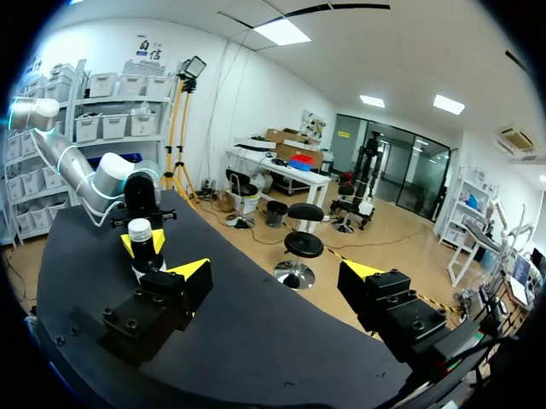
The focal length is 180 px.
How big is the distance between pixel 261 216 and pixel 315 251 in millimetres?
1263

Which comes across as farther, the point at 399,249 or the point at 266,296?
the point at 399,249

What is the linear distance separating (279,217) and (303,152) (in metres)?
1.498

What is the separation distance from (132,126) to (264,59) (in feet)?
8.345

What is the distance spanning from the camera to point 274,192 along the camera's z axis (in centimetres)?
347.1

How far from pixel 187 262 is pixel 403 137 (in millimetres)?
5849

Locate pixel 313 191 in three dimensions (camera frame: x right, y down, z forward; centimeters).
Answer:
(37.7, -9.0, 182.3)

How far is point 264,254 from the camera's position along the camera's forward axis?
1705 mm

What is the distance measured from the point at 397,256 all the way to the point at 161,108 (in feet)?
11.757

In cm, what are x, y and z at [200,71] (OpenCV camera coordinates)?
(-80.8, -135.9, 140.6)

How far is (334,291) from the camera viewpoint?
1.372 meters

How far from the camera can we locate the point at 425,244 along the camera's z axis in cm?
243.3

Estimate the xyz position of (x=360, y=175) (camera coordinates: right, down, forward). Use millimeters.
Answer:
(1438, -429, 2839)

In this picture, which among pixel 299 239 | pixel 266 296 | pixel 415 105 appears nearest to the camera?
pixel 266 296

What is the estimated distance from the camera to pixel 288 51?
221.6 centimetres

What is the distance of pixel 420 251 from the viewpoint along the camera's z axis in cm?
219.1

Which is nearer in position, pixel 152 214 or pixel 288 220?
pixel 152 214

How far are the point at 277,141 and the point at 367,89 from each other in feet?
7.621

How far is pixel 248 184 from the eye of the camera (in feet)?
6.078

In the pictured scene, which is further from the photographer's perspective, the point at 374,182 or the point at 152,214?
the point at 374,182

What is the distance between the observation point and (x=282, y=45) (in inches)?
80.33

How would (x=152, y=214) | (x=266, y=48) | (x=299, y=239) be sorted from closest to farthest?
(x=152, y=214), (x=299, y=239), (x=266, y=48)

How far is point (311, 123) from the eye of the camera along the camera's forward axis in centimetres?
433.0
